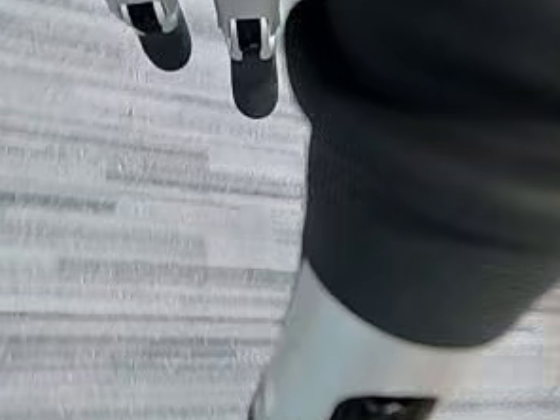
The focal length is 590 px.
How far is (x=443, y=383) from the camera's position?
7.8cm

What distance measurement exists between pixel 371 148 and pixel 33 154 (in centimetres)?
53.0

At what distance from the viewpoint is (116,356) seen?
542mm

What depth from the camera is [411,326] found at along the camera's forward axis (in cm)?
7.2

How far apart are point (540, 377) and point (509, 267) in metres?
0.71

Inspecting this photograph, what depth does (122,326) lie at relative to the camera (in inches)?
21.58

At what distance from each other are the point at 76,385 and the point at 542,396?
0.52 m

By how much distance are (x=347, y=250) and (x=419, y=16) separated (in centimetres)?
2.9

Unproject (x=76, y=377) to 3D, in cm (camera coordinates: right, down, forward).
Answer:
(-17.7, 14.7, 52.9)

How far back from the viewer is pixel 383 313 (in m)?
0.07

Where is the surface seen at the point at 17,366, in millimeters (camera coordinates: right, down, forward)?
(-220, 132, 512)

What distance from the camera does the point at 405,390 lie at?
0.08m

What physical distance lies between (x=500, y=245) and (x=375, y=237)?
0.045 ft

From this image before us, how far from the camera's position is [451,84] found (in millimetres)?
55

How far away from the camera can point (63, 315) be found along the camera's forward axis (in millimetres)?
531

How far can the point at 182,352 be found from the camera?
1.840 ft

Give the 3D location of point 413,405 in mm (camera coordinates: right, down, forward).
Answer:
(19, 27, 81)
